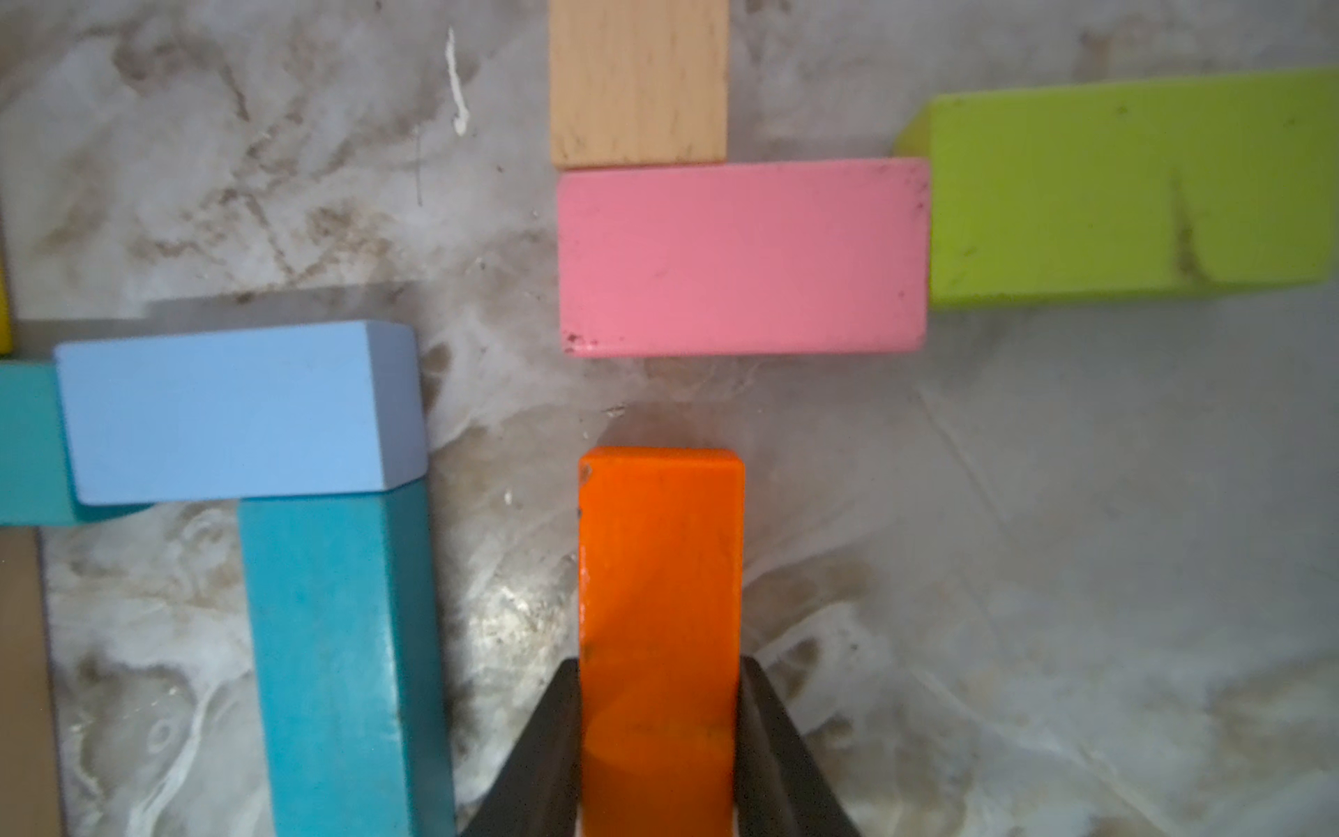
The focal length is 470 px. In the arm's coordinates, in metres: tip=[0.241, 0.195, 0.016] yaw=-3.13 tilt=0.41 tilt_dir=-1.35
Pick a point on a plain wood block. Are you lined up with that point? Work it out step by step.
Plain wood block: at (637, 79)
Spot straight below the gripper: (662, 684)
Gap right in the picture ≈ -0.004 m
Gap up in the picture ≈ 0.102 m
Picture right, in the arm's axes = (cos(yaw), sin(yaw)) = (cos(-3.13), sin(-3.13)) = (-1.000, -0.012)
Picture up, in the arm's axes = (-sin(yaw), cos(yaw)) = (0.012, -1.000)
Move = gap right × picture right + gap up × picture up = -0.004 × (-1.000, -0.012) + 0.102 × (0.012, -1.000) = (0.005, -0.102) m
Goal = tip + move = (0.241, 0.195) + (0.005, -0.102) = (0.246, 0.093) m
Distance to move = √(0.005² + (-0.102)²) = 0.102 m
Lined up (within 0.02 m)? 0.102 ≥ 0.02, so no
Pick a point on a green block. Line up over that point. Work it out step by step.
Green block: at (1130, 189)
Spot straight below the gripper: (662, 684)
Gap right in the picture ≈ 0.073 m
Gap up in the picture ≈ 0.085 m
Picture right, in the arm's axes = (cos(yaw), sin(yaw)) = (cos(-3.13), sin(-3.13)) = (-1.000, -0.012)
Picture up, in the arm's axes = (-sin(yaw), cos(yaw)) = (0.012, -1.000)
Move = gap right × picture right + gap up × picture up = 0.073 × (-1.000, -0.012) + 0.085 × (0.012, -1.000) = (-0.072, -0.086) m
Goal = tip + move = (0.241, 0.195) + (-0.072, -0.086) = (0.169, 0.109) m
Distance to move = √((-0.072)² + (-0.086)²) = 0.112 m
Lined up to begin with (within 0.02 m)? 0.112 ≥ 0.02, so no
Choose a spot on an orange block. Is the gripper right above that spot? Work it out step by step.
Orange block: at (660, 579)
Spot straight below the gripper: (662, 684)
Gap right in the picture ≈ 0.000 m
Gap up in the picture ≈ 0.025 m
Picture right, in the arm's axes = (cos(yaw), sin(yaw)) = (cos(-3.13), sin(-3.13)) = (-1.000, -0.012)
Picture up, in the arm's axes = (-sin(yaw), cos(yaw)) = (0.012, -1.000)
Move = gap right × picture right + gap up × picture up = 0.000 × (-1.000, -0.012) + 0.025 × (0.012, -1.000) = (0.000, -0.025) m
Goal = tip + move = (0.241, 0.195) + (0.000, -0.025) = (0.241, 0.170) m
Distance to move = √(0.000² + (-0.025)²) = 0.025 m
Lined up (within 0.02 m)? 0.025 ≥ 0.02, so no
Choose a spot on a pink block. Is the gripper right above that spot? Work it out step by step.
Pink block: at (743, 257)
Spot straight below the gripper: (662, 684)
Gap right in the picture ≈ 0.014 m
Gap up in the picture ≈ 0.076 m
Picture right, in the arm's axes = (cos(yaw), sin(yaw)) = (cos(-3.13), sin(-3.13)) = (-1.000, -0.012)
Picture up, in the arm's axes = (-sin(yaw), cos(yaw)) = (0.012, -1.000)
Move = gap right × picture right + gap up × picture up = 0.014 × (-1.000, -0.012) + 0.076 × (0.012, -1.000) = (-0.013, -0.076) m
Goal = tip + move = (0.241, 0.195) + (-0.013, -0.076) = (0.228, 0.119) m
Distance to move = √((-0.013)² + (-0.076)²) = 0.077 m
Lined up (within 0.02 m)? 0.077 ≥ 0.02, so no
